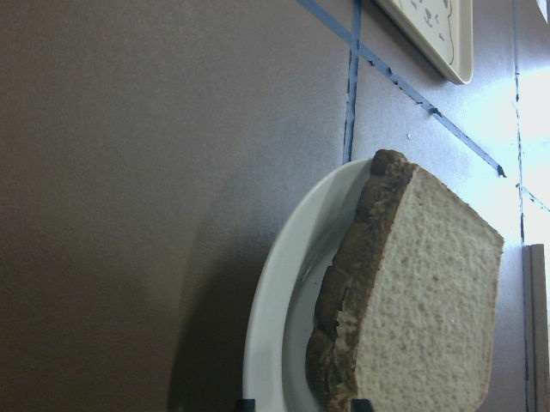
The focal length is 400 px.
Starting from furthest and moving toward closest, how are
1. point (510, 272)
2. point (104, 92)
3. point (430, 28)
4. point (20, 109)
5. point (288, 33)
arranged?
point (510, 272) → point (430, 28) → point (288, 33) → point (104, 92) → point (20, 109)

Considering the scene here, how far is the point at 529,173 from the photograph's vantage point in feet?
1.867

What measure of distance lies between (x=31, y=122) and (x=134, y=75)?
0.044 meters

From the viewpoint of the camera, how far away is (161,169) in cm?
16.4

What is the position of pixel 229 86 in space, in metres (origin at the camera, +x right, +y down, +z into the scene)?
(-0.022, -0.059, 0.194)

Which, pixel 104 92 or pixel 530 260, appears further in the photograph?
pixel 530 260

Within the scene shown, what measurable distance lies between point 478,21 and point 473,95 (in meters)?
0.109

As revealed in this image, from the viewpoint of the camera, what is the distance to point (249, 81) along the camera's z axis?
203 mm

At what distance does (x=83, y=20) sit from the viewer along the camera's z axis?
0.147 meters

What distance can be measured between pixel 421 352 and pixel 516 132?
474 millimetres

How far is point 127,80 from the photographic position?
0.518 ft

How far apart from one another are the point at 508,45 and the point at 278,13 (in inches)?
18.84

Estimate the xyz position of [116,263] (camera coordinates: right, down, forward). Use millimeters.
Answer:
(-59, 21, 148)

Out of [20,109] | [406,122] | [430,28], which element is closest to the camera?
[20,109]

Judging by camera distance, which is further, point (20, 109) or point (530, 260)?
point (530, 260)

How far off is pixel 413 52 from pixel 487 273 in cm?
20.3

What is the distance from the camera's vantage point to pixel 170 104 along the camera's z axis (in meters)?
0.170

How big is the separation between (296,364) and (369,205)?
3.02 inches

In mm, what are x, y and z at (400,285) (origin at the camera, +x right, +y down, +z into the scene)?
(55, 34, 177)

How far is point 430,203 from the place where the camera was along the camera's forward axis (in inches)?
7.65

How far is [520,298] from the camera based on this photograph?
0.492 m

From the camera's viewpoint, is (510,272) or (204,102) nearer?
(204,102)

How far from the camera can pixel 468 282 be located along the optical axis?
216 millimetres
